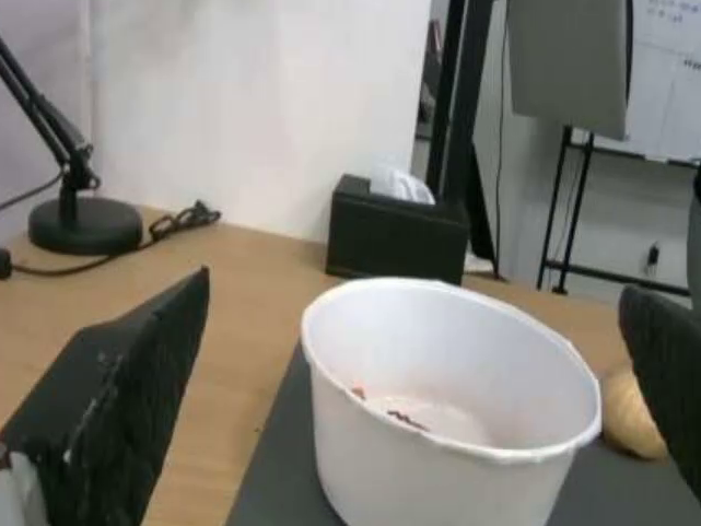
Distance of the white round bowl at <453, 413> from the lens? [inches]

19.4 in.

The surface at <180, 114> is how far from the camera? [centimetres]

85.5 cm.

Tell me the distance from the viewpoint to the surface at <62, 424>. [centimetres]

8.3 cm.

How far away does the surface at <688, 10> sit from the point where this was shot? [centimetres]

247.8 cm.

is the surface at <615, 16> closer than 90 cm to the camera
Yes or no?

No.

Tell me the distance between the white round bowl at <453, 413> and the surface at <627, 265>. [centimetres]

275.6 cm.

